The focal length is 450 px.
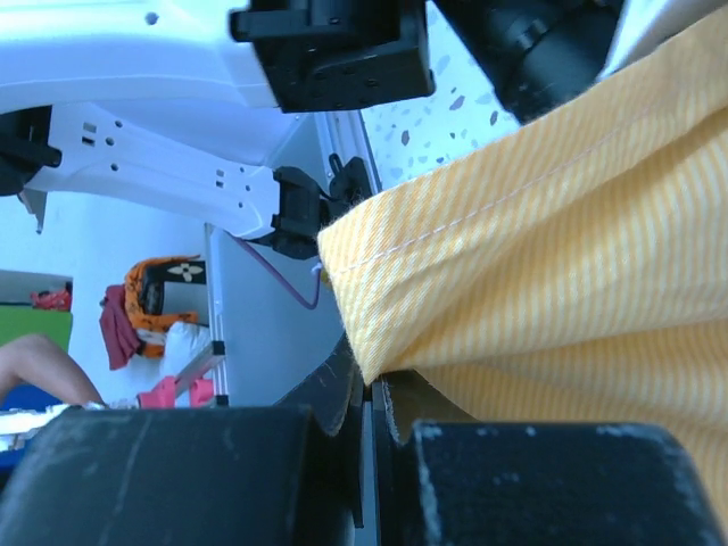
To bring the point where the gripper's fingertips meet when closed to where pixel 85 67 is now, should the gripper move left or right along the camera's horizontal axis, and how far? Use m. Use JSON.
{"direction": "left", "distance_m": 0.133}

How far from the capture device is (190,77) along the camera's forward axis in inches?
8.30

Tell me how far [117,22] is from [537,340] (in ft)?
0.689

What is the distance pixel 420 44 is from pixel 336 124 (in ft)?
1.558

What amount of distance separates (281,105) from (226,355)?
74.0 cm

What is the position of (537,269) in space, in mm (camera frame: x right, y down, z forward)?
(37, -2, 100)

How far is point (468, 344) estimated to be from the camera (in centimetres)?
10.2

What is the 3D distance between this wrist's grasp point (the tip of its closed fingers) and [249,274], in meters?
0.724

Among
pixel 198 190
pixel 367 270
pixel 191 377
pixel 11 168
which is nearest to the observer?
pixel 367 270

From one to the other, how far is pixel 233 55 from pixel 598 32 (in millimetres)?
144

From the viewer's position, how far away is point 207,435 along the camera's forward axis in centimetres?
3.3

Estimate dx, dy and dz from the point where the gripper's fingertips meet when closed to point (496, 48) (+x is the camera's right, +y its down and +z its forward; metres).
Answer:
(0.050, -0.110, 0.027)

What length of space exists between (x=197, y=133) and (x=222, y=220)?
399mm

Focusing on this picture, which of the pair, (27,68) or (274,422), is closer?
(274,422)

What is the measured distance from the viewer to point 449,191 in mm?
88

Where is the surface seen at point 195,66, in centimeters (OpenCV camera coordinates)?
(-8.1, -9.8, 20.2)

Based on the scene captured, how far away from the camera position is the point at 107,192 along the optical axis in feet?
1.124

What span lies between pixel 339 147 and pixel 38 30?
17.70 inches

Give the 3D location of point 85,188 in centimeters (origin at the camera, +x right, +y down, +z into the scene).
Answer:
(-21.3, -6.8, 32.8)

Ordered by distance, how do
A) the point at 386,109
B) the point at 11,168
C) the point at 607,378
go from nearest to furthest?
the point at 607,378 < the point at 11,168 < the point at 386,109

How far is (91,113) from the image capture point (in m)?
0.314

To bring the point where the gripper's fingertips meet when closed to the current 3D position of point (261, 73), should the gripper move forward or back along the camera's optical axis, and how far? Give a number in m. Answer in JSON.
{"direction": "forward", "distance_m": 0.052}

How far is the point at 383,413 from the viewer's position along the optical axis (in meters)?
0.080

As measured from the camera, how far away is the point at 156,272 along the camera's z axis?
2.116 m

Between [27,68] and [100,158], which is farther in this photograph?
[100,158]

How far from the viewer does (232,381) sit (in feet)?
2.776
